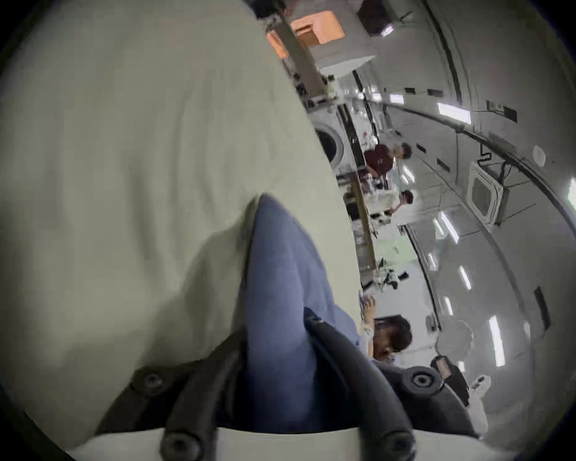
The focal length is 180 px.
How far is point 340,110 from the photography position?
44.15 inches

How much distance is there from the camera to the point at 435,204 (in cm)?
540.0

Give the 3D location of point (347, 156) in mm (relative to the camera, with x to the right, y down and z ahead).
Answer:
(506, -620, 1374)

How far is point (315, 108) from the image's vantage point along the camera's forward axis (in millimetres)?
1179

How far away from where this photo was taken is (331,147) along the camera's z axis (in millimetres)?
1364

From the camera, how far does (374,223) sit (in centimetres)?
431.5

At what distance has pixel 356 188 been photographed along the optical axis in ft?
5.04

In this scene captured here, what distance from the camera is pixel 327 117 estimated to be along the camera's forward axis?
1180 mm

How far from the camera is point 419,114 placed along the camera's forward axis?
3.91 meters

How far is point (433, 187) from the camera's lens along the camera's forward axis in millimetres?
5349
